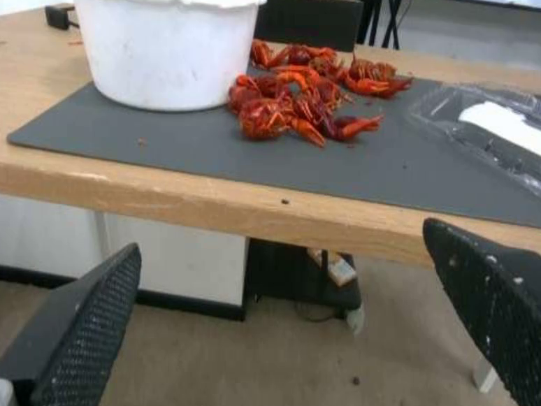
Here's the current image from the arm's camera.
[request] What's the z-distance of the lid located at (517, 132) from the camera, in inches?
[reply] 14.4 inches
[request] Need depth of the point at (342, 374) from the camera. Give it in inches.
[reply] 43.7 inches
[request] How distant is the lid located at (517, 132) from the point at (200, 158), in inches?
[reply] 12.7 inches
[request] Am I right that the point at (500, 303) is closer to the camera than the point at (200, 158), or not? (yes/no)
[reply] yes
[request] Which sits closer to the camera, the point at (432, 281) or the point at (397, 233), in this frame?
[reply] the point at (397, 233)
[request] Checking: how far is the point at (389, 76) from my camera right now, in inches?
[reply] 21.1 inches
